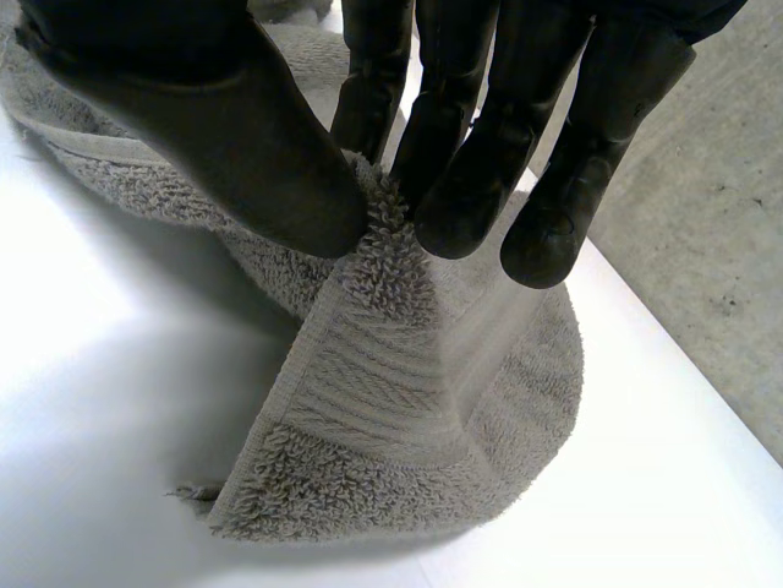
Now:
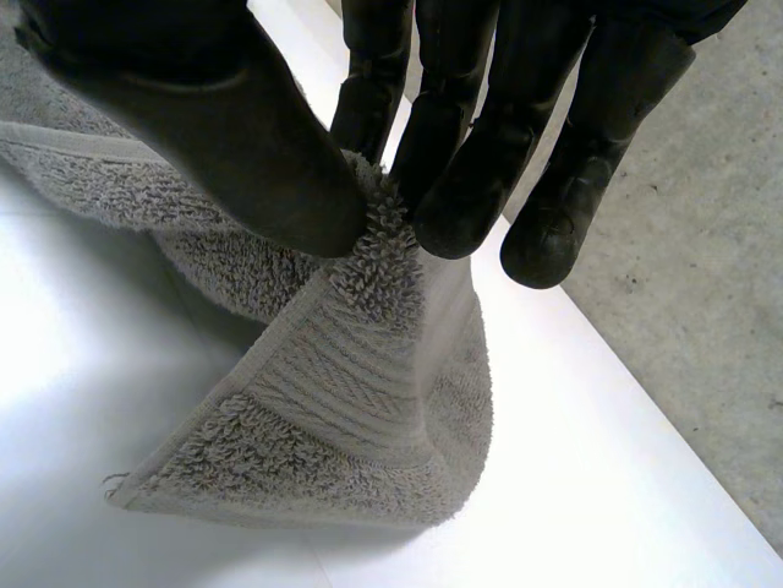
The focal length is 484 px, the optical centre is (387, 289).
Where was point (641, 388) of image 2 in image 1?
[740, 421]
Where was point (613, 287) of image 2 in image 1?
[707, 309]
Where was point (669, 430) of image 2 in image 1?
[777, 470]
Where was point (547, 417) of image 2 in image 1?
[650, 450]
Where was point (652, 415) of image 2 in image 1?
[756, 452]
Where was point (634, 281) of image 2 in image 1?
[732, 303]
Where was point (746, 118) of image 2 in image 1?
out of view
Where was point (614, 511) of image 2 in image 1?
[734, 563]
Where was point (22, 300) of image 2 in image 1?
[141, 312]
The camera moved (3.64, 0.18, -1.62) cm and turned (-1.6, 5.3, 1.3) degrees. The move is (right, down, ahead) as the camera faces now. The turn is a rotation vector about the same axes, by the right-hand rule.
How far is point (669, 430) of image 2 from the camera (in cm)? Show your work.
In image 1: (777, 470)
Lens distortion: small
Without the rotation = (777, 470) rotated by (1.6, -5.3, -1.3) degrees = (708, 436)
Parallax in x = 708 - 669 = 39 px
Pixels from centre = 708 - 387 = 321 px
Depth = (focal length * move right - pixels from centre * move ahead) / parallax = (484 * 3.64 - 321 * (-1.62)) / 39 = (1761.76 - (-520.02)) / 39 = 2281.78 / 39 = 58.5 cm
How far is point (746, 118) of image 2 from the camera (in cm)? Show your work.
In image 1: out of view, so can't triangulate
Estimated depth ≈ 53.0 cm
